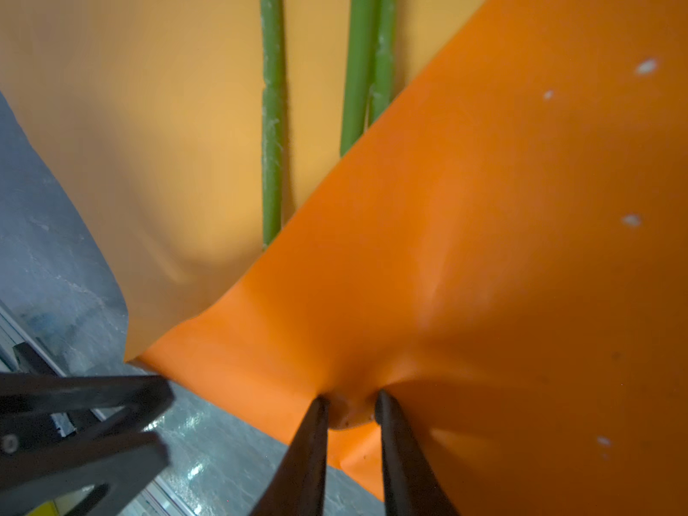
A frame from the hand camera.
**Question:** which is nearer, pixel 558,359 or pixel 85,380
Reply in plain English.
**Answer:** Going with pixel 558,359.

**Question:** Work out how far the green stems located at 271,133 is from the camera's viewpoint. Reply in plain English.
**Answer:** Close to 8.4 centimetres.

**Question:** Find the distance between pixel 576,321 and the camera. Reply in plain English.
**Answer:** Close to 6.2 centimetres.

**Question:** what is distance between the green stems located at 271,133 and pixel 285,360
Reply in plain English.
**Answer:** Estimated: 6.8 centimetres.

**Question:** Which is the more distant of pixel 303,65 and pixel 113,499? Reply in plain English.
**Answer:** Farther: pixel 113,499

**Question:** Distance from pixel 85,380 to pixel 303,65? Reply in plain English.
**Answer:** It comes to 13.3 centimetres.

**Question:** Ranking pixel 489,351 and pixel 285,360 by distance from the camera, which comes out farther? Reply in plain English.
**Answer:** Pixel 285,360 lies farther out.

